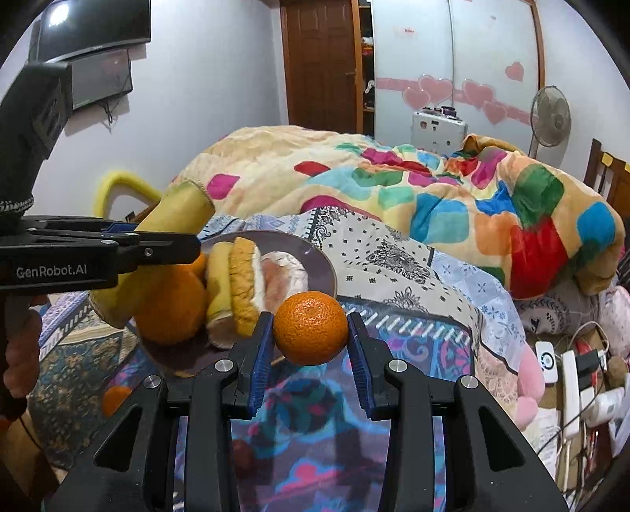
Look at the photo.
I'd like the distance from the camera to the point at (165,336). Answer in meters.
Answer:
The point at (165,336) sits 0.149 m from the camera.
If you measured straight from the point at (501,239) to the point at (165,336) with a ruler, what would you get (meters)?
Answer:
Measured point to point, the point at (501,239) and the point at (165,336) are 0.502 m apart.
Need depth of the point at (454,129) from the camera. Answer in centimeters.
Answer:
Seen from the camera, the point at (454,129) lies at a depth of 113.8 cm.
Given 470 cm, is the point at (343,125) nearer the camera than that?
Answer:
yes
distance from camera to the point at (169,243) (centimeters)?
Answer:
The camera is separated from the point at (169,243) by 11.9 cm.
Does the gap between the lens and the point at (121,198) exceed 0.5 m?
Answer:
yes
